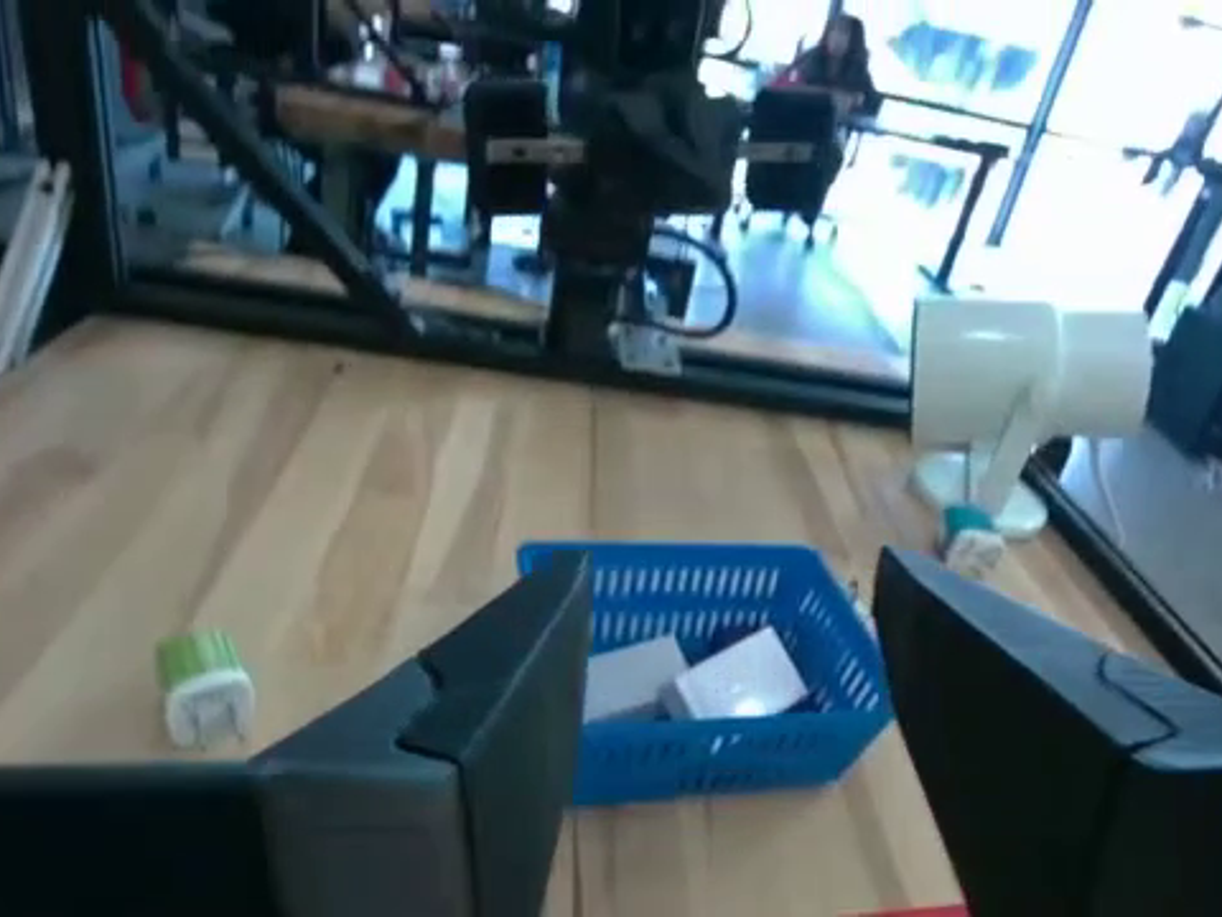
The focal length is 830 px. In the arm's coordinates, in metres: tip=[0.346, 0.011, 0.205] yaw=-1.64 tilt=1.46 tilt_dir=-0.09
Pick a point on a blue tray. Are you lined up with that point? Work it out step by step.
Blue tray: pixel (701, 594)
Going straight down, the gripper lands: below the picture
Error right in the picture ≈ 0.035 m
Error up in the picture ≈ 0.248 m
Picture right, in the arm's axes = (cos(yaw), sin(yaw)) = (cos(-1.64), sin(-1.64)) = (-0.069, -0.998)
Picture up, in the arm's axes = (-sin(yaw), cos(yaw)) = (0.998, -0.069)
Move = error right · picture right + error up · picture up = 0.035 · (-0.069, -0.998) + 0.248 · (0.998, -0.069) = (0.245, -0.052) m
Goal = tip + move = (0.346, 0.011) + (0.245, -0.052) = (0.591, -0.041) m
Distance to move = √(0.245² + (-0.052)²) = 0.250 m
Lined up (within 0.02 m)? 0.250 ≥ 0.02, so no
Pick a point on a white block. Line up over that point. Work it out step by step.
White block: pixel (744, 683)
Going straight down, the gripper lands: below the picture
Error right in the picture ≈ 0.050 m
Error up in the picture ≈ 0.180 m
Picture right, in the arm's axes = (cos(yaw), sin(yaw)) = (cos(-1.64), sin(-1.64)) = (-0.069, -0.998)
Picture up, in the arm's axes = (-sin(yaw), cos(yaw)) = (0.998, -0.069)
Move = error right · picture right + error up · picture up = 0.050 · (-0.069, -0.998) + 0.180 · (0.998, -0.069) = (0.176, -0.062) m
Goal = tip + move = (0.346, 0.011) + (0.176, -0.062) = (0.522, -0.051) m
Distance to move = √(0.176² + (-0.062)²) = 0.187 m
Lined up before moving (within 0.02 m)? 0.187 ≥ 0.02, so no
